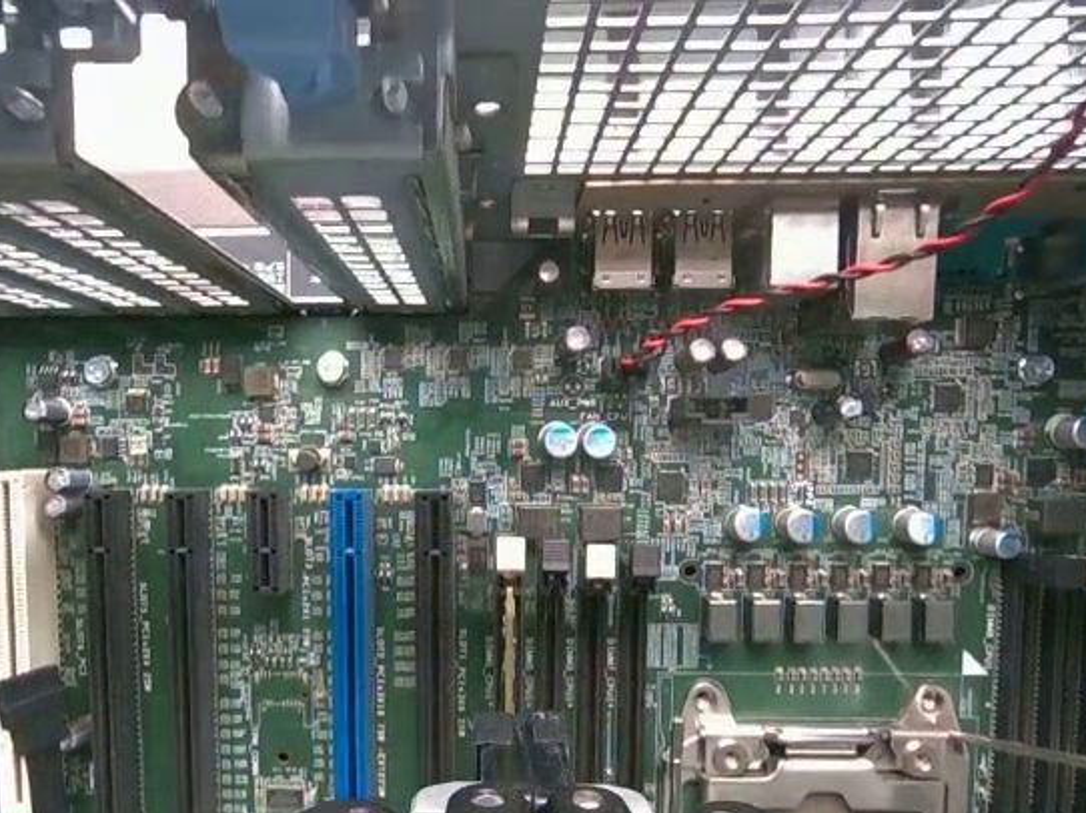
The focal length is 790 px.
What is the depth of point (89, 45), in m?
0.086
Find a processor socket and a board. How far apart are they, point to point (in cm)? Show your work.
Processor socket: pixel (816, 753), depth ≈ 19.6 cm
Board: pixel (305, 401), depth ≈ 19.8 cm
Offset across the image ≈ 15.5 cm
Depth offset = 19.8 − 19.6 = 0.2 cm
Straight-line distance = √(offset across the image² + depth offset²) = √(15.5² + 0.2²) = 15.5 cm
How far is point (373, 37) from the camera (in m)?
0.084
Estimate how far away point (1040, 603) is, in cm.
19.5
